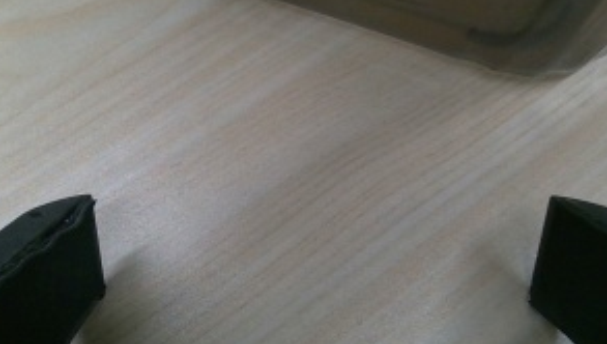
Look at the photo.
viewer distance to the surface at (67,243):
7.3 centimetres.
the surface at (322,191) distance from viewpoint:
11.0 centimetres.
the surface at (469,131) range from camera:
12.0 centimetres.
straight-line distance the surface at (67,243) to the surface at (172,56):
7.1 centimetres.
